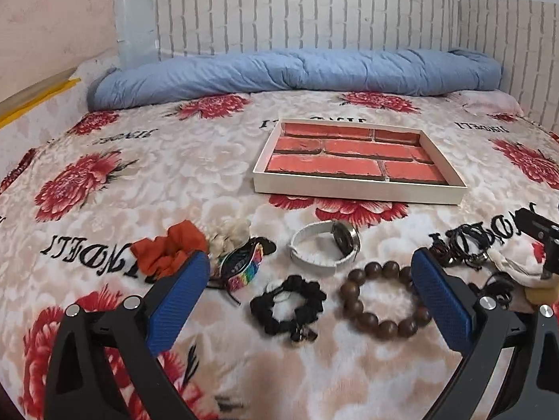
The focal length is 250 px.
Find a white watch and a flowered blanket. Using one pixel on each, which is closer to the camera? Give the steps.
White watch: pixel (345, 235), depth ≈ 26.1 cm
Flowered blanket: pixel (124, 175), depth ≈ 38.4 cm
Comparison: 26.1 < 38.4
Closer: white watch
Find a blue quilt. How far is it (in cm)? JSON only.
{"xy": [407, 71], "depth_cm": 90.7}
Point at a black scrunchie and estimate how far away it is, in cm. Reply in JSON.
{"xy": [261, 305], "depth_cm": 19.6}
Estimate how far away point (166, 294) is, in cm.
7.1
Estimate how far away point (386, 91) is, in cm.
92.9
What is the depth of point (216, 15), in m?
1.027
